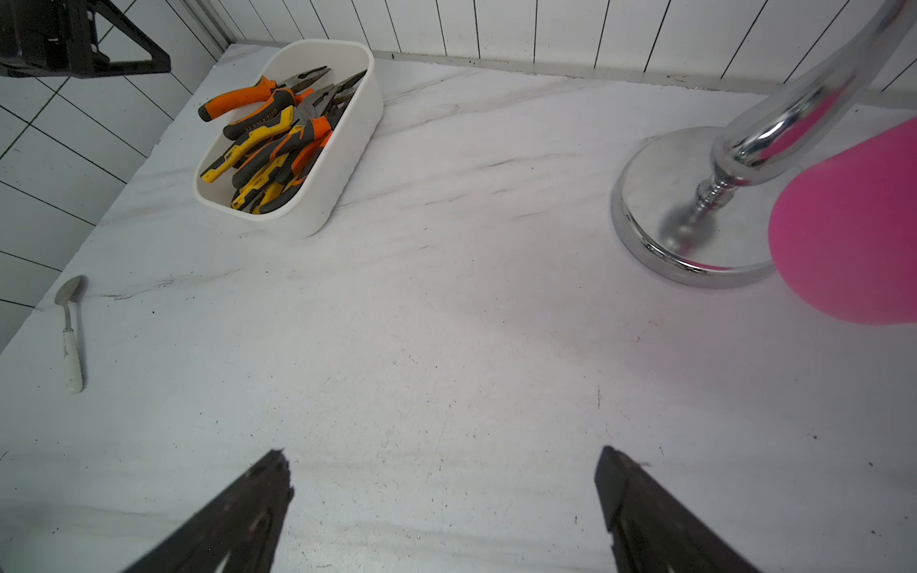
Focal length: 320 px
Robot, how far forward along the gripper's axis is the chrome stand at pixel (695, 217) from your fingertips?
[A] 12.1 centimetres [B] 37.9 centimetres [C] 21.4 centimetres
C
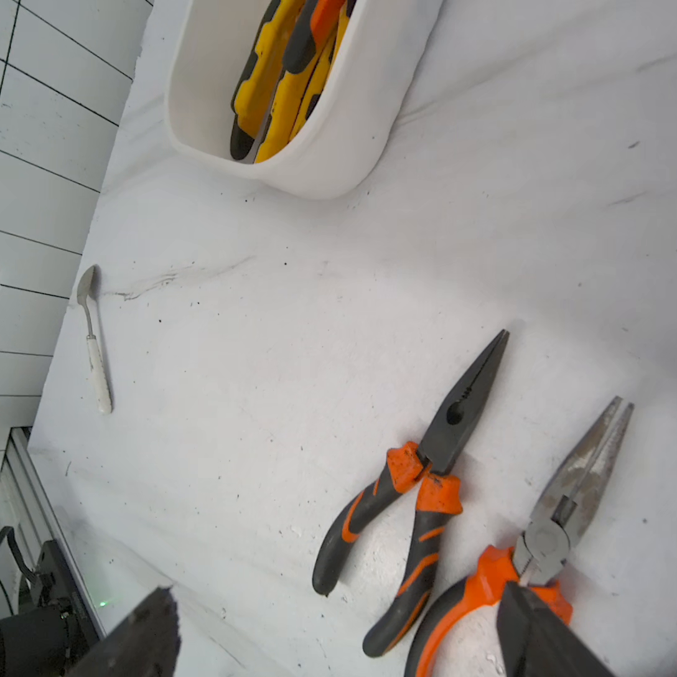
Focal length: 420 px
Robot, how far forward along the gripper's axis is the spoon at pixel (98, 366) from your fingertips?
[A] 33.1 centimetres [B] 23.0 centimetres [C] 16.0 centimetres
A
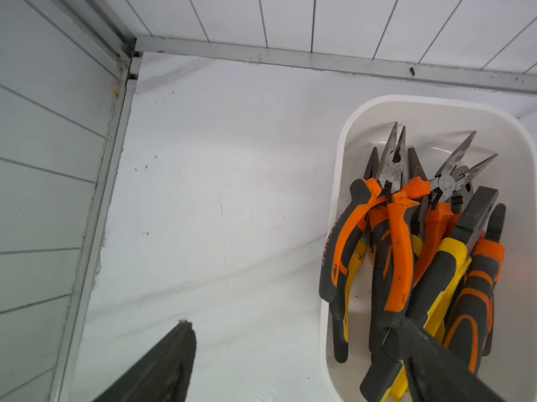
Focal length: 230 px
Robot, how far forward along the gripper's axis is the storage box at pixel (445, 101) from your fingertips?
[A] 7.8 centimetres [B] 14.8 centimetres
B
